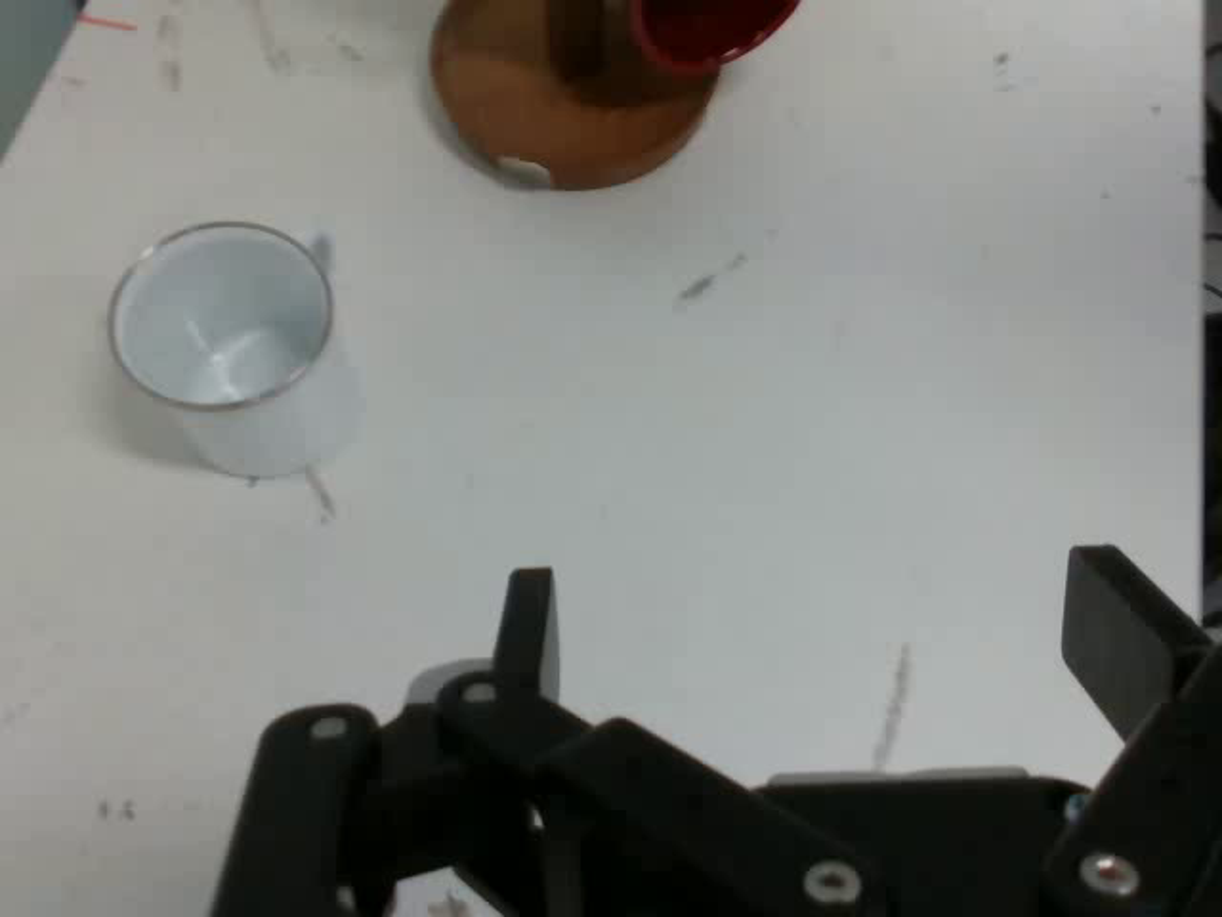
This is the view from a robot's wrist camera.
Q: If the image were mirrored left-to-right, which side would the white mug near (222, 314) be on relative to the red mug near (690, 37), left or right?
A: right
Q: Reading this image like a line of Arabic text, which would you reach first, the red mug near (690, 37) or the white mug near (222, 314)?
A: the red mug
